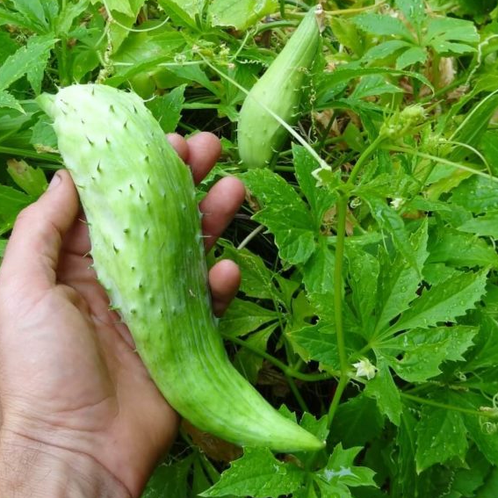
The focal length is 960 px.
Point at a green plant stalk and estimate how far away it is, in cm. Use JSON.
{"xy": [338, 306], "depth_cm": 41.9}
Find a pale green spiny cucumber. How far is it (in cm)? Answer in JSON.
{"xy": [159, 263], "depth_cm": 47.0}
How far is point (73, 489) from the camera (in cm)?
47.5
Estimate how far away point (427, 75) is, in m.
0.614
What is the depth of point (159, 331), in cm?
47.4
